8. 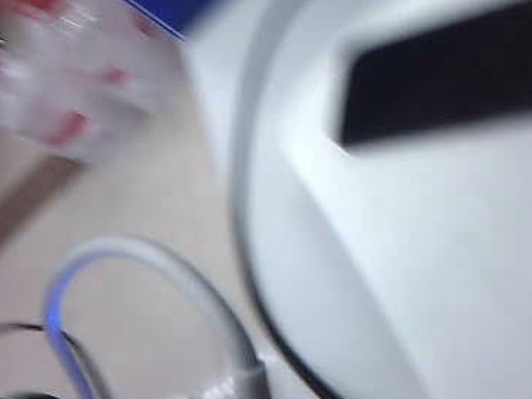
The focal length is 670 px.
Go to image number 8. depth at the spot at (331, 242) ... 47 centimetres
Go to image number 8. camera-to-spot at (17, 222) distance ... 242 centimetres
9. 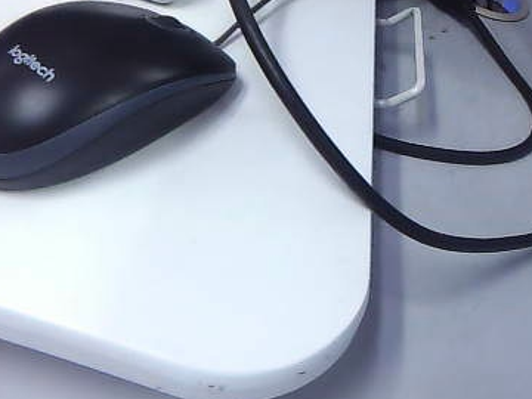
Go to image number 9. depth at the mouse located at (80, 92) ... 22 centimetres
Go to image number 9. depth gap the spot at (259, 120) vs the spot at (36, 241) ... 5 centimetres
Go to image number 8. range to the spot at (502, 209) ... 37 centimetres
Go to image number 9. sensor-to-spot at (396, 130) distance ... 38 centimetres
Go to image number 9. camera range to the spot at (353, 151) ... 27 centimetres
